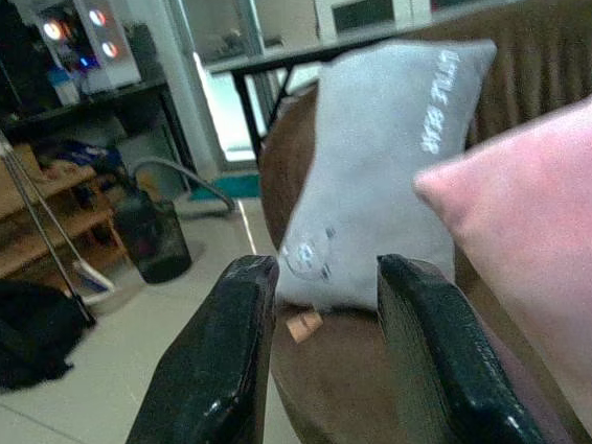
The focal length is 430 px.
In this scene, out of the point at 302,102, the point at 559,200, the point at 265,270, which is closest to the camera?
the point at 265,270

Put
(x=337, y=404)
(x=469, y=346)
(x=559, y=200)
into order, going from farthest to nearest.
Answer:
(x=337, y=404), (x=559, y=200), (x=469, y=346)

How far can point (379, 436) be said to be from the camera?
43.6 cm

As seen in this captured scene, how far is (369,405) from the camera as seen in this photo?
1.503ft

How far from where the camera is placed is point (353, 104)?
60.4 centimetres

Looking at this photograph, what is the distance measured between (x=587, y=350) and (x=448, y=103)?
40.3 cm

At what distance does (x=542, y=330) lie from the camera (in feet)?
0.85

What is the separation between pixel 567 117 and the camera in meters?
0.26

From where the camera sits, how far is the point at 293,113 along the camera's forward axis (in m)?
0.76

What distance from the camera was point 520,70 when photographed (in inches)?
27.40

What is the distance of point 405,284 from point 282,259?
0.53 m

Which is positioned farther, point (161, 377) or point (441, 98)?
point (441, 98)

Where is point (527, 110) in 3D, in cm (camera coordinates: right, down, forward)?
(37.5, -18.1, 68.9)

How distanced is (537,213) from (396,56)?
1.422ft

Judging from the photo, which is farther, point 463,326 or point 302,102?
point 302,102

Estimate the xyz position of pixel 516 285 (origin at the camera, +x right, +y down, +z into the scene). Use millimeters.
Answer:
(136, 40, 262)

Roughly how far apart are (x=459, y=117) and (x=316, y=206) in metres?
0.23

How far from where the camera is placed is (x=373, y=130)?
1.869 feet

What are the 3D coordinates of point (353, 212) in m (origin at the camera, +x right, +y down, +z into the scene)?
(0.073, -0.012, 0.547)

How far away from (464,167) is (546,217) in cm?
6.0

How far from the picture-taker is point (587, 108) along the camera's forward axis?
0.25 meters

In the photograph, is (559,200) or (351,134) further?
(351,134)

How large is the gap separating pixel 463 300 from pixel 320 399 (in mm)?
466
